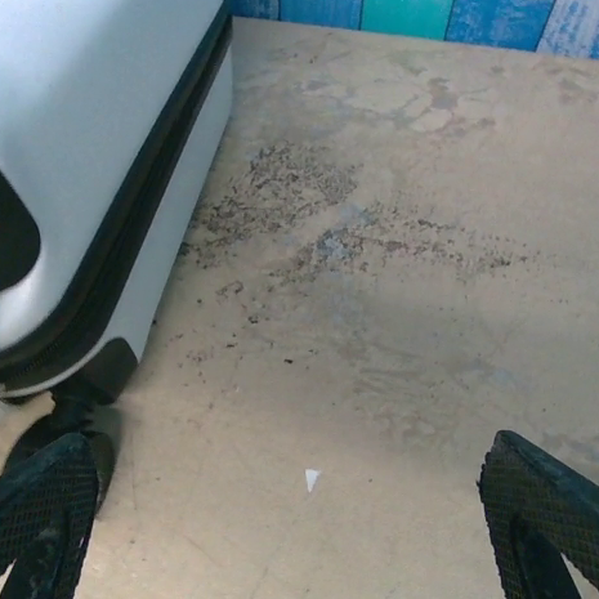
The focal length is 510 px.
Operator: Using a heat-style depth colormap where near is light and far is dark, would the luggage at (35, 110) or the small white scrap at (311, 478) be the lighter patch? Choose the luggage at (35, 110) or the small white scrap at (311, 478).
A. the small white scrap B. the luggage
Robot: B. the luggage
Operator: If image x increased to the left instead, would the x of the luggage at (35, 110) minus the x of the small white scrap at (311, 478) be positive or negative?
A. positive B. negative
Robot: A. positive
Operator: Would taping a card over the left half of the image leave the luggage at (35, 110) mostly uncovered?
A. yes B. no
Robot: B. no
